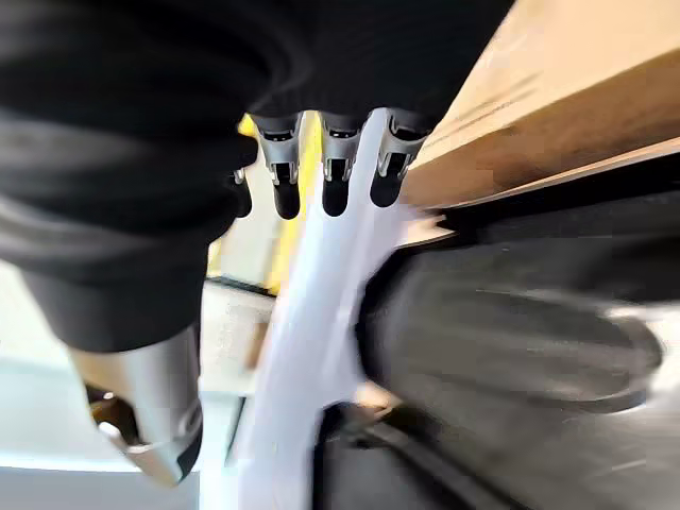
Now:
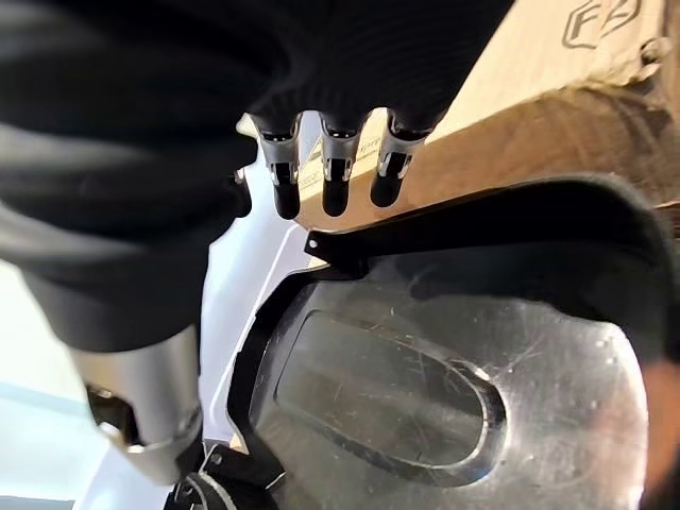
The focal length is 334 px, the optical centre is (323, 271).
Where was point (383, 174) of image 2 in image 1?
on the gripper
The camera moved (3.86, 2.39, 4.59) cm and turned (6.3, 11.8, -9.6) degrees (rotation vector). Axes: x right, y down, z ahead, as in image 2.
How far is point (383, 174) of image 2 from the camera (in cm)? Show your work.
Same point in image 1: it moves with the camera, so can't triangulate
Estimated depth ≈ 14.5 cm
